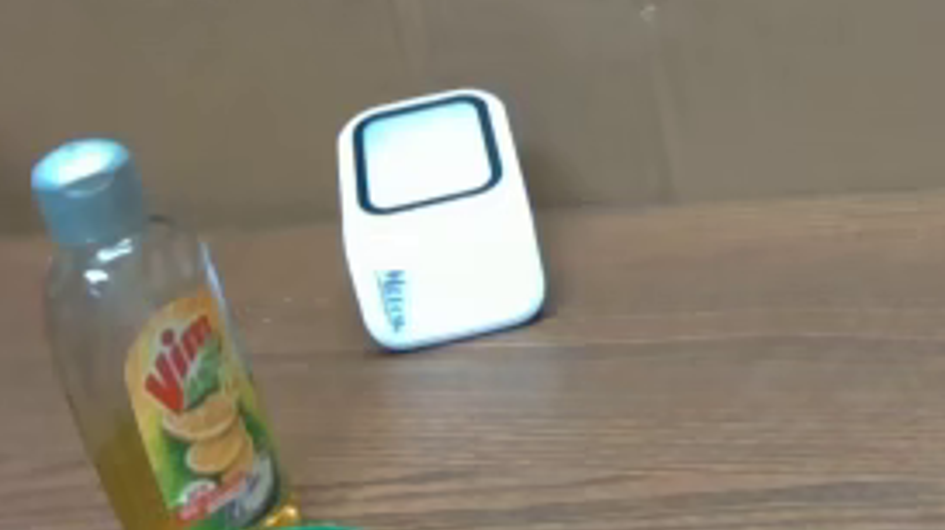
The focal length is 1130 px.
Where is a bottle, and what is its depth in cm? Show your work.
Pixel: (150, 365)
Edges: (60, 383), (230, 323)
Span in the image = sqrt((230 - 60)**2 + (383 - 323)**2) = 180 px
Physical span ~ 5.9 cm
Distance = focal length * physical span / span in the image = 1130 * 5.9 / 180 = 37.0 cm
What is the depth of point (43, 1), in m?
0.728
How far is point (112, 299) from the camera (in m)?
0.362
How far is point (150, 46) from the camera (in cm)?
71.8
